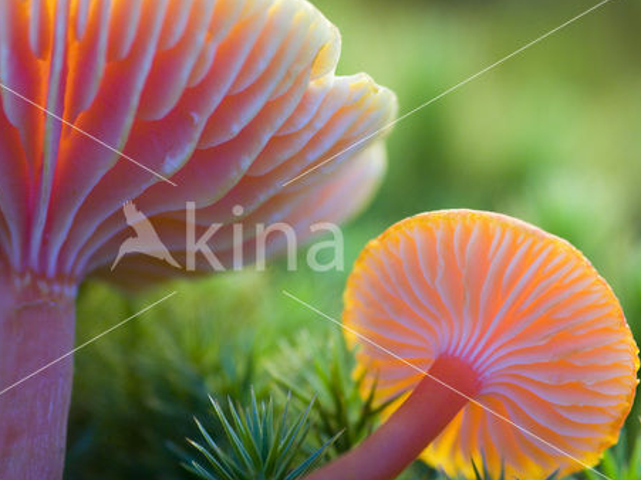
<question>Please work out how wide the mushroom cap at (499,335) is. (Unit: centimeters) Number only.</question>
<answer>2.4</answer>
